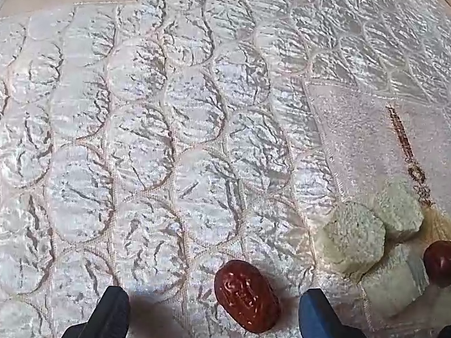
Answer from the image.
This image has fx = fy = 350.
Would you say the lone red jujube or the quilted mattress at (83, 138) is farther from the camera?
the quilted mattress

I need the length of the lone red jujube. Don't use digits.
three centimetres

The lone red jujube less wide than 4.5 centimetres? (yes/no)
yes

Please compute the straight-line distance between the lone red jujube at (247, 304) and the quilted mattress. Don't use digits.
ten centimetres

